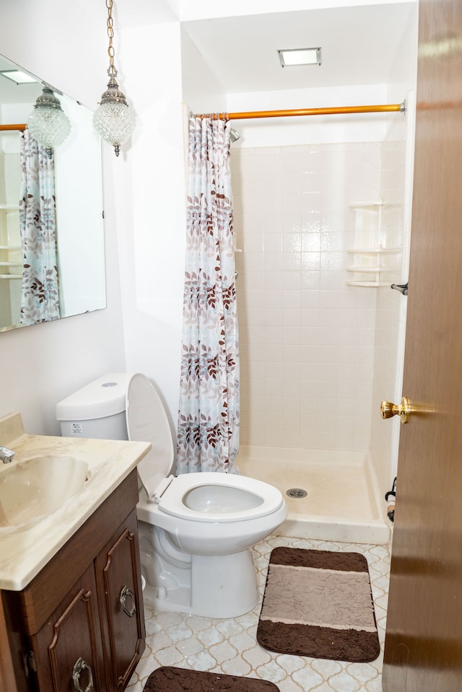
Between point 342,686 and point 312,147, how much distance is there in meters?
2.71

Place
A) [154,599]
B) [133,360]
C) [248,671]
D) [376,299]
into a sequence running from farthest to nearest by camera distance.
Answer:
[376,299]
[133,360]
[154,599]
[248,671]

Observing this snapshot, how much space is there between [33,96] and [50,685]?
168 centimetres

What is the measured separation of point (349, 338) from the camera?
3236mm

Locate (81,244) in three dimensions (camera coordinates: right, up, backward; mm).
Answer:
(-598, 406, -2039)

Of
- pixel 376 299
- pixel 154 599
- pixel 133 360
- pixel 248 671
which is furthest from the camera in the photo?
pixel 376 299

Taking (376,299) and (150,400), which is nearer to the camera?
(150,400)

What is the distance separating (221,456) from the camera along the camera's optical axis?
7.92 feet

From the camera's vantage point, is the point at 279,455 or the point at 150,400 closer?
the point at 150,400

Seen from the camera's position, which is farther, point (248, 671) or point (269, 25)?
point (269, 25)

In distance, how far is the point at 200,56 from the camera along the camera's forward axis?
100 inches

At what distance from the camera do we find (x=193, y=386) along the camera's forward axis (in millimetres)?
2393

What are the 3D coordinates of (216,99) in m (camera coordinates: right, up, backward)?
(-0.08, 1.42, -2.95)

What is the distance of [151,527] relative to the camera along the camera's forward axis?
6.82ft

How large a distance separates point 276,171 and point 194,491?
79.0 inches

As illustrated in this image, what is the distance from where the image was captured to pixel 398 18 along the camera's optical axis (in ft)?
7.07

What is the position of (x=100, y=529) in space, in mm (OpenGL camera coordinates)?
(-341, -479, -1336)

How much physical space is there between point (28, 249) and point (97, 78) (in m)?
0.96

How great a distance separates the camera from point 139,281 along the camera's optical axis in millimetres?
2449

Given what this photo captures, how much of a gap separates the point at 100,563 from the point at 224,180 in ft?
5.44

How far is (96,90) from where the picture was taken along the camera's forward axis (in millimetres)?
2160

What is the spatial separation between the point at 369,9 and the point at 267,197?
4.02 ft

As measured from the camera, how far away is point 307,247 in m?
3.19
